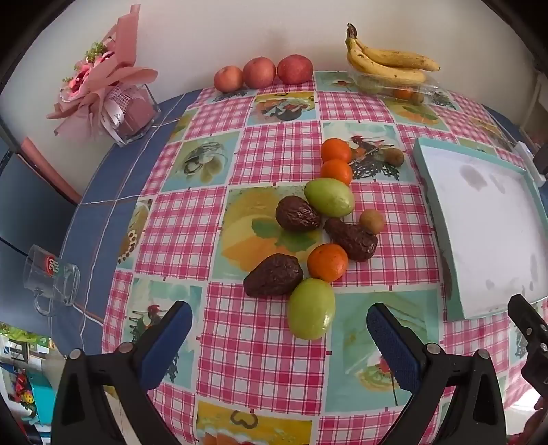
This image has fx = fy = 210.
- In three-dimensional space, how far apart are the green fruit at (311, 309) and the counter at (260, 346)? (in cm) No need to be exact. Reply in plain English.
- The segment joining the green fruit at (311, 309) and the counter at (260, 346) has a length of 7 cm.
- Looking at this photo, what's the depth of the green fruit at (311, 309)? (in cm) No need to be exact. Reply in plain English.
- The distance from the camera to the green fruit at (311, 309) is 15 cm.
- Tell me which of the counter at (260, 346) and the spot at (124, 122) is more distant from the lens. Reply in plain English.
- Of the counter at (260, 346) and the spot at (124, 122), the more remote from the camera is the spot at (124, 122).
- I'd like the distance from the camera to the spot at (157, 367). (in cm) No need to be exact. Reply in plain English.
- The estimated depth of the spot at (157, 367) from the camera is 6 cm.
